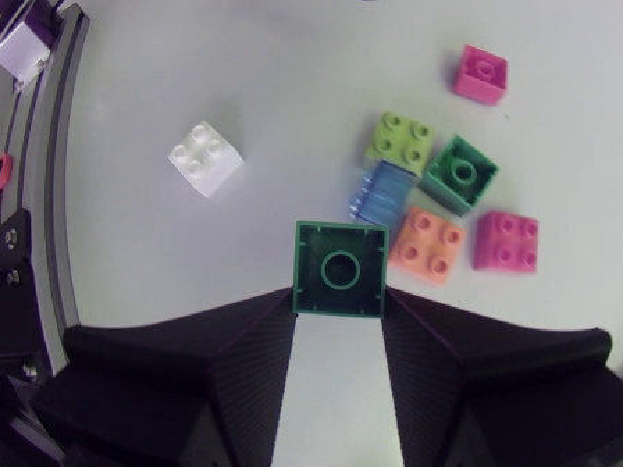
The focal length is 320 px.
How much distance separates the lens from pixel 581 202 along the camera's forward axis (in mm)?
156

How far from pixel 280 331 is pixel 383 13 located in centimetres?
23.8

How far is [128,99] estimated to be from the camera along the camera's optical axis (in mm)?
210

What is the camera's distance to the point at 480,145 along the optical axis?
17.1 centimetres

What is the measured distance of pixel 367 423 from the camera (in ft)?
0.49

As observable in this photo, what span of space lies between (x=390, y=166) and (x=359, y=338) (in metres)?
0.09

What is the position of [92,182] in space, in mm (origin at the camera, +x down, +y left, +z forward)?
(-35, 169, 198)

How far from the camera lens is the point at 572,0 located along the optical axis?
0.632 ft

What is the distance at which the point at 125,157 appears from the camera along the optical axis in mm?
198

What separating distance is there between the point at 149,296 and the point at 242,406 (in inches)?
5.62

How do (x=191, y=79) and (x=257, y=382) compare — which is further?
(x=191, y=79)

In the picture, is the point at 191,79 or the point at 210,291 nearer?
the point at 210,291

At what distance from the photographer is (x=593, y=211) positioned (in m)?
0.15

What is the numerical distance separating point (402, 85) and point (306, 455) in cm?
23.5

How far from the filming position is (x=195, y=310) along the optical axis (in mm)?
171

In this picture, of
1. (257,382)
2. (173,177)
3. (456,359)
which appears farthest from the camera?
(173,177)

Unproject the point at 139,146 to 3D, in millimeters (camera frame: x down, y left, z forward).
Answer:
(-60, 125, 198)

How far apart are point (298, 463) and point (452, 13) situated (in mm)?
342

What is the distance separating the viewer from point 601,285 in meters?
0.14

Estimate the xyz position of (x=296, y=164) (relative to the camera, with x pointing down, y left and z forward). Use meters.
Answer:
(-0.040, 0.009, 0.181)

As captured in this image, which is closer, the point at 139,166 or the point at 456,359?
the point at 456,359

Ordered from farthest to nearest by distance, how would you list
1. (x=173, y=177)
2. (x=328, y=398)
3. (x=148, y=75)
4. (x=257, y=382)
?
(x=148, y=75) > (x=173, y=177) > (x=328, y=398) > (x=257, y=382)

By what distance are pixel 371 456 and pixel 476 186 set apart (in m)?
0.16
